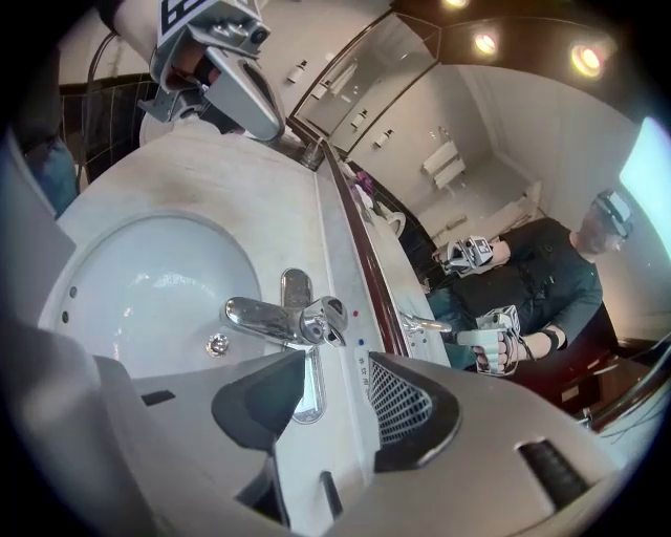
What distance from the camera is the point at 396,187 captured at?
4.707ft

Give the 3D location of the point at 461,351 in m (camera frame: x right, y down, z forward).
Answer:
(0.539, 0.346, 0.537)

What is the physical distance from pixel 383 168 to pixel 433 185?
0.601 m

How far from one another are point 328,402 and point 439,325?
0.257 metres

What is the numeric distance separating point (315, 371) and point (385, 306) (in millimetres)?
157

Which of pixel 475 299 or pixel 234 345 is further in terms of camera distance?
pixel 475 299

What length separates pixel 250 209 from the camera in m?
0.339

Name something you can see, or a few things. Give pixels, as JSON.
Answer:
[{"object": "basin", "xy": [126, 283]}]

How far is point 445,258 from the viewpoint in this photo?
16.07 inches

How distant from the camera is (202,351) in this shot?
0.262 meters

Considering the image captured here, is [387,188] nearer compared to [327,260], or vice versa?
[327,260]

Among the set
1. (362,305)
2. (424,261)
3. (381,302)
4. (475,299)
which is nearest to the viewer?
(381,302)

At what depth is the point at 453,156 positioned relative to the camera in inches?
42.83

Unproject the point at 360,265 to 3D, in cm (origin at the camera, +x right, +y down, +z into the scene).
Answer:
(4.5, -1.2, 30.7)

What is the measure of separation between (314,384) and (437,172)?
1866 mm

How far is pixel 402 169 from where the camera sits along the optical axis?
1272 millimetres

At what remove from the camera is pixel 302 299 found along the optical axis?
0.299m

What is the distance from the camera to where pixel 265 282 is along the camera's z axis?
0.901 feet
